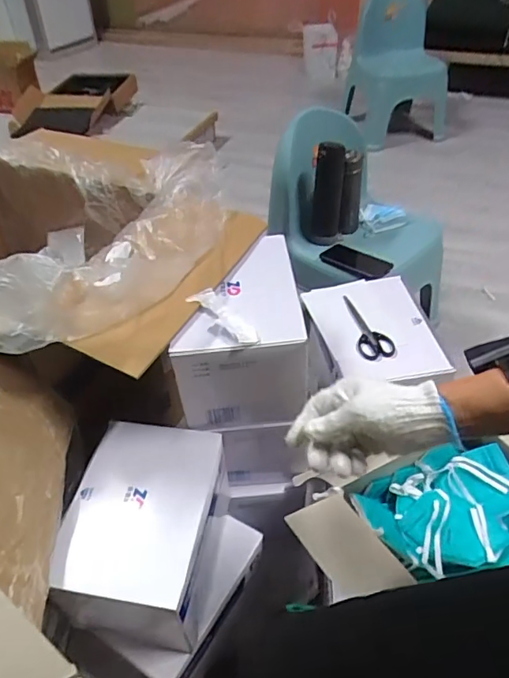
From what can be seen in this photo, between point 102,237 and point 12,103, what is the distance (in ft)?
5.492

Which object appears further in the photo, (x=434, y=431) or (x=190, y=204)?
(x=190, y=204)

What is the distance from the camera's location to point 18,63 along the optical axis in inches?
90.73

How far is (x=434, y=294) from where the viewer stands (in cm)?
140.9

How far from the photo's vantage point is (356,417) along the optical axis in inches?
19.19

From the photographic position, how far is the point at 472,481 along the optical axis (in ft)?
2.523

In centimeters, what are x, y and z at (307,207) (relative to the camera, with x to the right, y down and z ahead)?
(13.1, -32.6, 125.7)

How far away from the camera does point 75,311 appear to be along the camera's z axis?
0.682 m

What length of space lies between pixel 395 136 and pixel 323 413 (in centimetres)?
246.2

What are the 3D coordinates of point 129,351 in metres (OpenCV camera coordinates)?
(-0.170, 0.017, 0.678)

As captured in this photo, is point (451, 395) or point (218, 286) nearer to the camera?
point (451, 395)

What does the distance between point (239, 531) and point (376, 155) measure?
6.654ft

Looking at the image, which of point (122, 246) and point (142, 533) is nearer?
point (142, 533)

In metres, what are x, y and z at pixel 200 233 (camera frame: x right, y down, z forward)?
(-0.090, -0.177, 0.844)

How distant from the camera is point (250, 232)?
0.907m

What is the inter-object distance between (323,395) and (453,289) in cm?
135.1

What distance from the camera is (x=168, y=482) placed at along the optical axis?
29.05 inches

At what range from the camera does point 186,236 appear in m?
0.843

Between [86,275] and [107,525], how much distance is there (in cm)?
34.7

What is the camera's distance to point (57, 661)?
0.402m

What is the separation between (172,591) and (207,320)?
361mm

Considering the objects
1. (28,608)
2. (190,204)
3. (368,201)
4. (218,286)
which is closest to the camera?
(28,608)

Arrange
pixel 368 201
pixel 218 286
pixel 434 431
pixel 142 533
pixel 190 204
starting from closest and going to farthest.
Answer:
pixel 434 431 < pixel 142 533 < pixel 218 286 < pixel 190 204 < pixel 368 201
